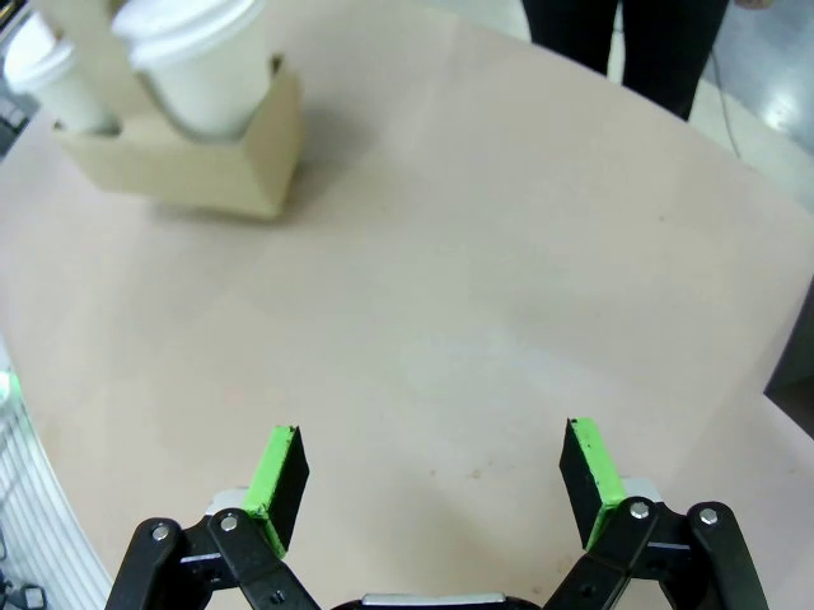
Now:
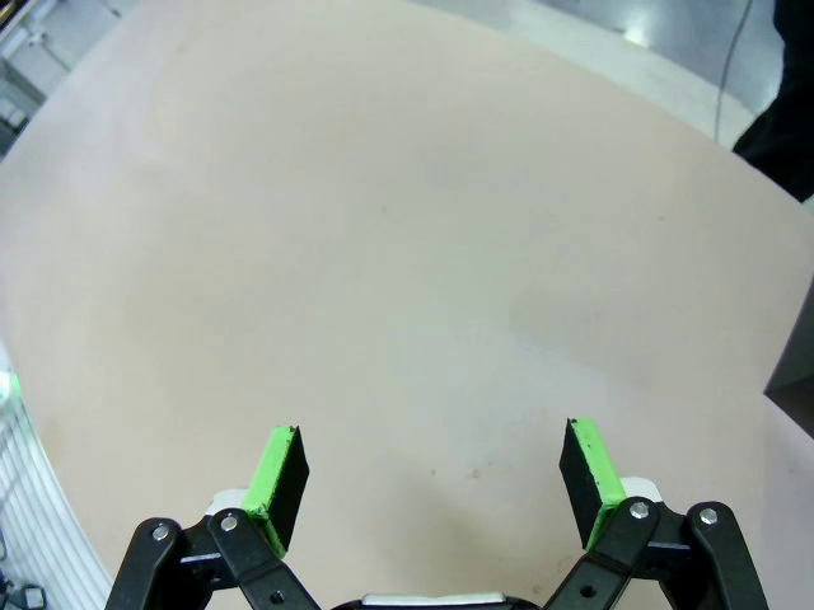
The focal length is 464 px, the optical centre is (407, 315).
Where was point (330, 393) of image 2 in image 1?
[329, 394]
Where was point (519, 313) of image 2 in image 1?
[519, 314]
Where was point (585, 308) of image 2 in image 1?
[585, 308]
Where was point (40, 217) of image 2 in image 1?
[39, 218]
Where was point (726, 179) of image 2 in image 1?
[726, 180]
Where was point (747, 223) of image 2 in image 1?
[746, 223]
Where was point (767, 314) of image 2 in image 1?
[766, 315]
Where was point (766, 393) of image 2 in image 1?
[765, 393]
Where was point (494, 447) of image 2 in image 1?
[493, 448]
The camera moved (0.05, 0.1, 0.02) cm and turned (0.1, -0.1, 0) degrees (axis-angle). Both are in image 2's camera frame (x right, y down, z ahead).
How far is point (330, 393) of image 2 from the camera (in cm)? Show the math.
Match in image 1: (329, 394)
Lens distortion: small
With the camera's turn undone = (329, 394) rotated by (-0.1, 0.1, 0) degrees = (330, 395)
Disparity in y = 395 - 393 = 2 px, too small to triangulate
Depth ~ 30.3 cm
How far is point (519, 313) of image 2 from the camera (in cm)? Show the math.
Match in image 1: (519, 314)
Lens distortion: small
With the camera's turn undone = (519, 314) rotated by (-0.1, 0.1, 0) degrees = (520, 315)
Disparity in y = 315 - 313 = 2 px, too small to triangulate
Depth ~ 29.0 cm
